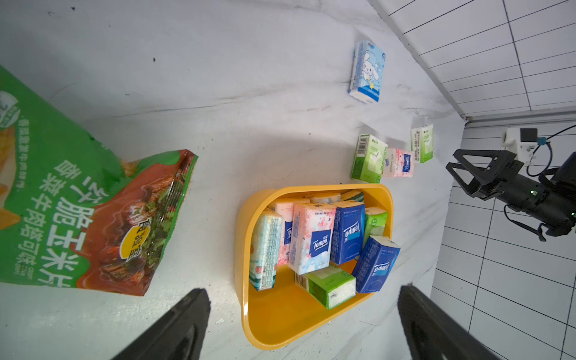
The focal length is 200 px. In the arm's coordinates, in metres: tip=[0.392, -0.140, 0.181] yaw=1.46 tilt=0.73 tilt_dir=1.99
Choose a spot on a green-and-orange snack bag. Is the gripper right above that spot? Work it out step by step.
Green-and-orange snack bag: at (78, 203)
Where the gripper would land: (208, 215)
Gap right in the picture ≈ -0.084 m
Gap up in the picture ≈ 0.037 m
Picture right, in the arm's axes = (cos(yaw), sin(yaw)) = (cos(1.46), sin(1.46)) = (0.111, 0.994)
Picture up, in the arm's axes = (-sin(yaw), cos(yaw)) = (-0.994, 0.111)
Move = gap right × picture right + gap up × picture up = -0.084 × (0.111, 0.994) + 0.037 × (-0.994, 0.111) = (-0.046, -0.079) m
New position = tip + move = (0.392, -0.140) + (-0.046, -0.079) = (0.346, -0.219) m
Distance to move = √((-0.046)² + (-0.079)²) = 0.091 m
Lined up (within 0.02 m)? 0.091 ≥ 0.02, so no
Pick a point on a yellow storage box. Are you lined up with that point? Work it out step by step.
Yellow storage box: at (281, 318)
Where the gripper would land: (208, 215)
Gap right in the picture ≈ 0.066 m
Gap up in the picture ≈ -0.122 m
Picture right, in the arm's axes = (cos(yaw), sin(yaw)) = (cos(1.46), sin(1.46)) = (0.111, 0.994)
Picture up, in the arm's axes = (-sin(yaw), cos(yaw)) = (-0.994, 0.111)
Move = gap right × picture right + gap up × picture up = 0.066 × (0.111, 0.994) + (-0.122) × (-0.994, 0.111) = (0.129, 0.052) m
New position = tip + move = (0.392, -0.140) + (0.129, 0.052) = (0.521, -0.088) m
Distance to move = √(0.129² + 0.052²) = 0.139 m
Lined up (within 0.02 m)? 0.139 ≥ 0.02, so no
